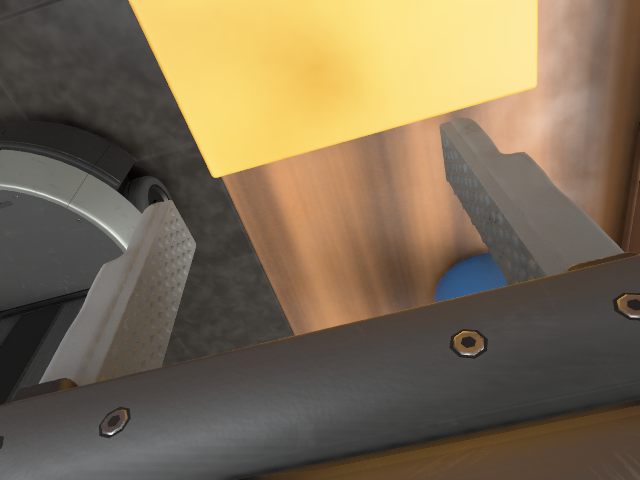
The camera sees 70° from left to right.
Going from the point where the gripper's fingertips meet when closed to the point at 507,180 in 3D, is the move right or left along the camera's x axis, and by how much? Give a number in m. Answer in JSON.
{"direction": "right", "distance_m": 0.047}

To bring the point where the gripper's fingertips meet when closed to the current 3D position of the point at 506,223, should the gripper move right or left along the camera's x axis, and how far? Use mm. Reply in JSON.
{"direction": "right", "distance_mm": 44}

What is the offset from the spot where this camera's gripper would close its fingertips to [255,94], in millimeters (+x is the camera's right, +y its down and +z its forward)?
(-22, -40, 26)

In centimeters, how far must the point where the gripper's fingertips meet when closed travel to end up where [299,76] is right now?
5.1

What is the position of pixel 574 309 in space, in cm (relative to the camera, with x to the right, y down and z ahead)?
(3.3, 0.9, 5.8)

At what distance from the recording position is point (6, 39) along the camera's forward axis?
0.92m

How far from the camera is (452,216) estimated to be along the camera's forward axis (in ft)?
1.00

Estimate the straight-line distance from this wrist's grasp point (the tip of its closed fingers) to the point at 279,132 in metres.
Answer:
0.05

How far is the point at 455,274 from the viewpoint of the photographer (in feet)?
1.04

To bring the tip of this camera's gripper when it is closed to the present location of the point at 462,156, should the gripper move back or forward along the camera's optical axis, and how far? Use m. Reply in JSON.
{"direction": "back", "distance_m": 0.030}

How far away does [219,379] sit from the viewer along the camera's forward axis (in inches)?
2.58

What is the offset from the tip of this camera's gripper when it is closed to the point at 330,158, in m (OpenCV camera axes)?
(0.010, -0.032, 0.123)

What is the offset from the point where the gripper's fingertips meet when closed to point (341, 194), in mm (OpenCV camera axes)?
(17, -12, 138)

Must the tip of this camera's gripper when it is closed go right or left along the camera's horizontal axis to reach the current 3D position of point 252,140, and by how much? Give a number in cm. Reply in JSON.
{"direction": "left", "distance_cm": 2.4}

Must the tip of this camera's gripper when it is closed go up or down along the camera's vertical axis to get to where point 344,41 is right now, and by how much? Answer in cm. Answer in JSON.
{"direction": "up", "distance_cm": 5.6}

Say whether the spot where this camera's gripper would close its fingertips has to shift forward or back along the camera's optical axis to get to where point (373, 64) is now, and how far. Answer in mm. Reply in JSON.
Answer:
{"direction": "forward", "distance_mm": 21}

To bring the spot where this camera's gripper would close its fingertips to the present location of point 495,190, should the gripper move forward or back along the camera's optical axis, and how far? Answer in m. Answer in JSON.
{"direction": "back", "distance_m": 0.046}

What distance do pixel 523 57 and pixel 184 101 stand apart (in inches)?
5.20

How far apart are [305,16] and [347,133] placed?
4.7cm

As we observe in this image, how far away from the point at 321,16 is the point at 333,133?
4.5cm
